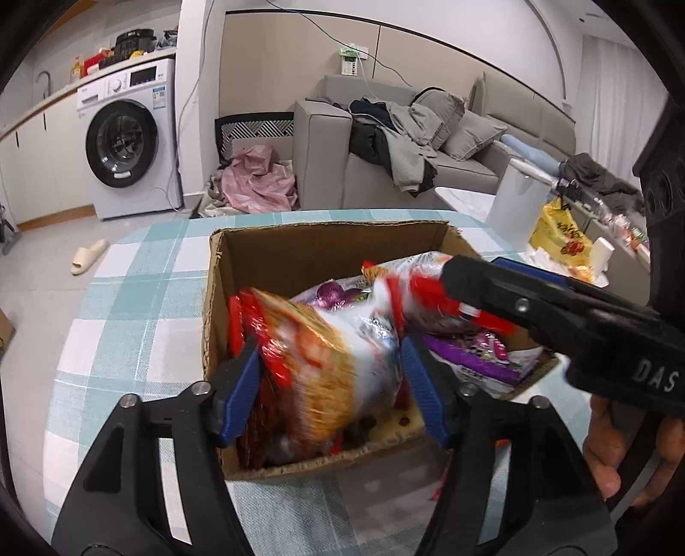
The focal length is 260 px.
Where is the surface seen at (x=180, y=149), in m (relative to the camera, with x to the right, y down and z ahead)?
(-0.832, -0.639, 1.137)

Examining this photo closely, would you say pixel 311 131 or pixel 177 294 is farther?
pixel 311 131

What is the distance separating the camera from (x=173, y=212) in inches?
51.43

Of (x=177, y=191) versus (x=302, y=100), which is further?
(x=302, y=100)

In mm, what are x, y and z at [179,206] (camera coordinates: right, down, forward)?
(-911, -361, 1315)

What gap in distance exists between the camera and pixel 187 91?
939 mm

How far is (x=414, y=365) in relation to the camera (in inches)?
3.43

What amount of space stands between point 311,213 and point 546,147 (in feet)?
11.135

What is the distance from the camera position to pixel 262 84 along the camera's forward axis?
1.490m

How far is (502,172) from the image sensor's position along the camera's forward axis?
1478mm

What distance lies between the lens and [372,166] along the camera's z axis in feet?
3.954

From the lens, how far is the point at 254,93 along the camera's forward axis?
1.522 meters

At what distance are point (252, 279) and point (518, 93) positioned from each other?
3095 millimetres

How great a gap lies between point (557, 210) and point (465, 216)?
54.7 centimetres

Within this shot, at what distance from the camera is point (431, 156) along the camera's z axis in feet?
4.353

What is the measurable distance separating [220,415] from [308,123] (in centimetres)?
118.9

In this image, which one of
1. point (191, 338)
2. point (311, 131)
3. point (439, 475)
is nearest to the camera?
point (439, 475)

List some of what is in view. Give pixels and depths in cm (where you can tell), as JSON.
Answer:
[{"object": "cardboard box", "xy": [325, 251], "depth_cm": 19.9}, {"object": "orange-and-white noodle packet", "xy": [338, 364]}]
